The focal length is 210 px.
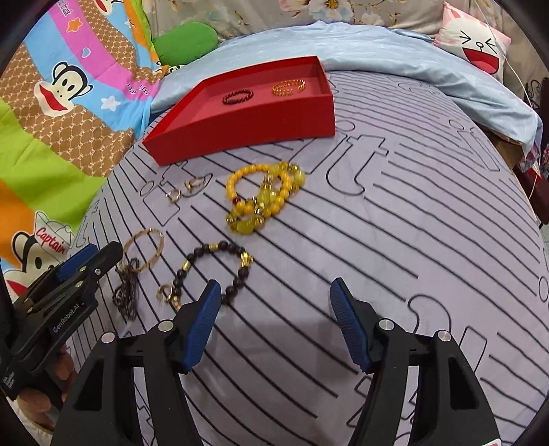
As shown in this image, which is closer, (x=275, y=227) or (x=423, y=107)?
(x=275, y=227)

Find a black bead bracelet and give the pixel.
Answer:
[213,271]

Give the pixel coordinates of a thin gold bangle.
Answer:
(144,249)

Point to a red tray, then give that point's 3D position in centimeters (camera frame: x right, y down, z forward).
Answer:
[240,134], at (-3.9, -10.7, 21.6)

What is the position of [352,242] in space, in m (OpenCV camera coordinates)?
(0.055, 0.008, 0.145)

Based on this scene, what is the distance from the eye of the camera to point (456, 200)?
137mm

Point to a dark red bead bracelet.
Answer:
(237, 97)

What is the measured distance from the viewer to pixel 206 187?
214 mm

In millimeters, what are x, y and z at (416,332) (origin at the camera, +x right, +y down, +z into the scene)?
(89, 64, 101)

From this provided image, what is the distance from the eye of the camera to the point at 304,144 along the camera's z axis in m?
0.212

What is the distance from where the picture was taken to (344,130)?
0.215 metres

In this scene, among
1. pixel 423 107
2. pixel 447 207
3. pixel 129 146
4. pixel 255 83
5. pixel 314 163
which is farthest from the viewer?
pixel 129 146

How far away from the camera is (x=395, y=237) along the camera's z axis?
0.454ft

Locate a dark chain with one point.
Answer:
[127, 292]

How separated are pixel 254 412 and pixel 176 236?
16.3 centimetres

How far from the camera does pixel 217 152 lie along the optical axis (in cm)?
24.2

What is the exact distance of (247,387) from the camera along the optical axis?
0.107m

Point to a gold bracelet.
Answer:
(288, 87)

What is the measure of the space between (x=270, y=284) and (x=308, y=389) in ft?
0.248

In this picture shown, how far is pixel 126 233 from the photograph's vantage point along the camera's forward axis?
0.211 m

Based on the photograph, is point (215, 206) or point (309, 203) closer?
point (309, 203)

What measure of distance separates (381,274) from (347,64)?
413mm

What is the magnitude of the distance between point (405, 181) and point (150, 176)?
316mm
